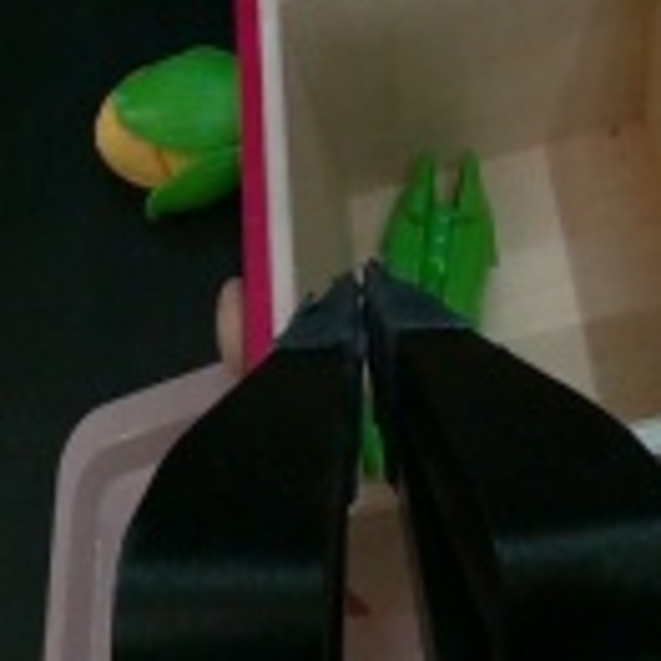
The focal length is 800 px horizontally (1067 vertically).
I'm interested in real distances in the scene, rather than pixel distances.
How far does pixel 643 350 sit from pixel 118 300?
0.644ft

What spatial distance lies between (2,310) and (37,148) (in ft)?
0.198

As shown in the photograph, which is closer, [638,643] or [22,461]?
[638,643]

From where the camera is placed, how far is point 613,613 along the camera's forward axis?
0.073 meters

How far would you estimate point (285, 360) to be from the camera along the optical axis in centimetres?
11.0

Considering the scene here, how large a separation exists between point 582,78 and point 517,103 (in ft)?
0.069

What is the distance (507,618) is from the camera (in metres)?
0.073

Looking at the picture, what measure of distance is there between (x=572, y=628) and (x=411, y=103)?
0.192 metres

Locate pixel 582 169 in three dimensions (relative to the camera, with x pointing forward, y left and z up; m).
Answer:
(0.267, -0.086, 0.041)

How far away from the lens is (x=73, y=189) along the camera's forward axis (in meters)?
0.343

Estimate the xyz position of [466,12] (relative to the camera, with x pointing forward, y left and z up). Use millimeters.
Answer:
(222, -39, 68)

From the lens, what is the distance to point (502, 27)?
22.8cm

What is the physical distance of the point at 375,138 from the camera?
0.863ft

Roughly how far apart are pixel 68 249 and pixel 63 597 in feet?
0.365

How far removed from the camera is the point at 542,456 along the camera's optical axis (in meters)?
0.084

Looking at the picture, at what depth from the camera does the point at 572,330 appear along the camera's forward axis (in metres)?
0.252

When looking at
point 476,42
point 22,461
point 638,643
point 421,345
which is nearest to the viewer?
point 638,643

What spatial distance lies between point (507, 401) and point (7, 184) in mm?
314

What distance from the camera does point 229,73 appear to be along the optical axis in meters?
0.292

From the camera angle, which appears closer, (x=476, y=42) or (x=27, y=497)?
(x=476, y=42)

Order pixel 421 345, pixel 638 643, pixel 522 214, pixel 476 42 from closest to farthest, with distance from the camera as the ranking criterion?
pixel 638 643
pixel 421 345
pixel 476 42
pixel 522 214

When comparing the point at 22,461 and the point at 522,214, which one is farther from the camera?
the point at 22,461

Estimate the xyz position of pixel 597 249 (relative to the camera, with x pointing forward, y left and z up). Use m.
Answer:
(0.257, -0.087, 0.020)
